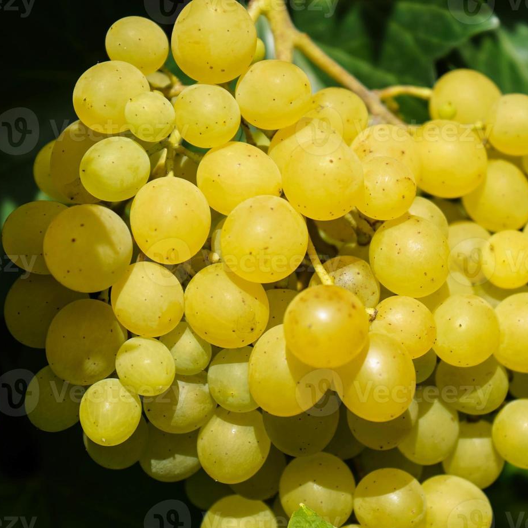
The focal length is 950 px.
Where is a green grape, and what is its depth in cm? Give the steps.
Position in the image: (170, 220)
Edges: (167, 177), (172, 264)
Apparent size = √((172 - 167)² + (264 - 177)²) = 87 px
Actual size ≈ 1.7 cm
Depth = focal length · actual size / apparent size = 950 · 1.7 / 87 = 18.6 cm
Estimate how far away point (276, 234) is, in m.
0.188
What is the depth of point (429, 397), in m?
0.215
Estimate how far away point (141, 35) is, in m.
0.207
